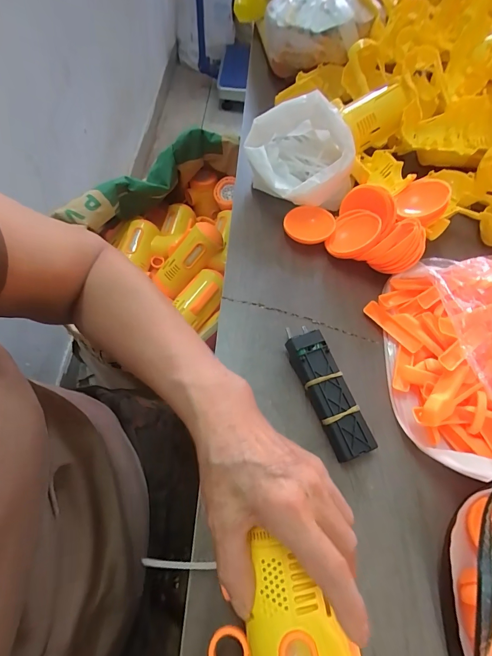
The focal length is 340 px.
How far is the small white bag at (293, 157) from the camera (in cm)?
39.5
